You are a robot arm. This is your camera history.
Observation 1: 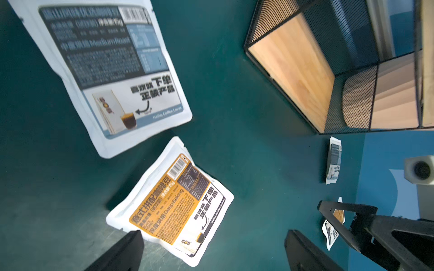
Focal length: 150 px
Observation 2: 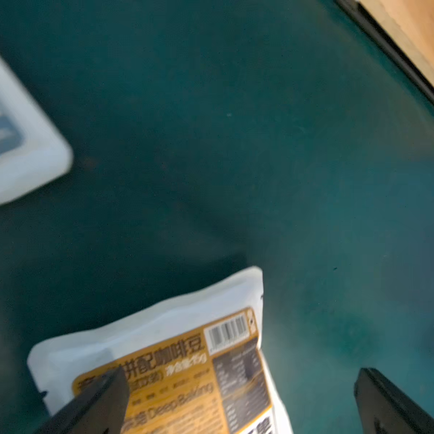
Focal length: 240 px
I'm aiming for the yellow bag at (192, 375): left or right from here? left
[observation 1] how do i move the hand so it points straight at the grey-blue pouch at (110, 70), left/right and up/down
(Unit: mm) left 90 and up 82
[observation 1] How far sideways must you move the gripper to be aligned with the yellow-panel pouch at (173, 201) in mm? left 44
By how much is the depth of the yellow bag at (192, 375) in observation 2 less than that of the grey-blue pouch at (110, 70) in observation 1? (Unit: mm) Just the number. 24
